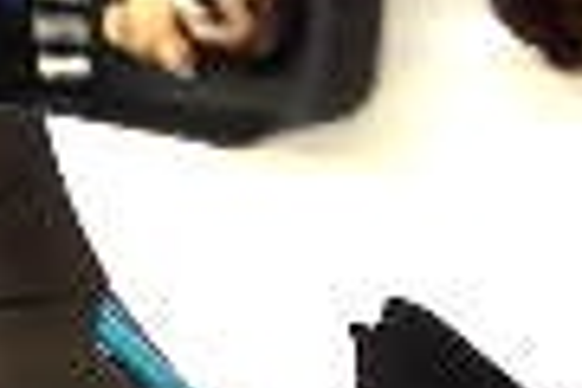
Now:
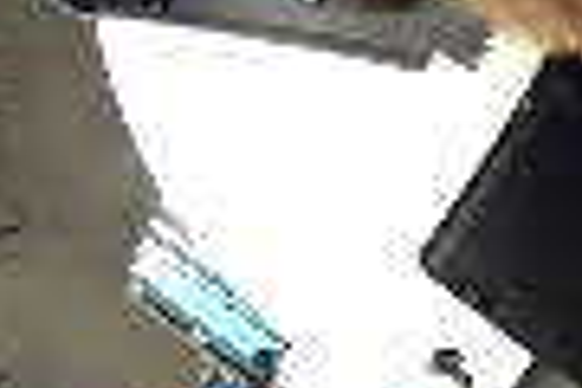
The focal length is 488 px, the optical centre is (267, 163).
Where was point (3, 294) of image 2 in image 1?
[43, 360]
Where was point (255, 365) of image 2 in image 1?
out of view
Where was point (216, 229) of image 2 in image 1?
[142, 295]
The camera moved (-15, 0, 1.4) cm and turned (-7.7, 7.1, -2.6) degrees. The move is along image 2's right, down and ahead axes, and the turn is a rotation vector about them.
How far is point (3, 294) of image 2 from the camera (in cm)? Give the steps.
In image 1: (43, 360)
Lens distortion: too large to triangulate
Depth by eye ~ 211.4 cm
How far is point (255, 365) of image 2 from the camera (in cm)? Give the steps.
In image 1: out of view, so can't triangulate
Depth by eye ~ 56.5 cm
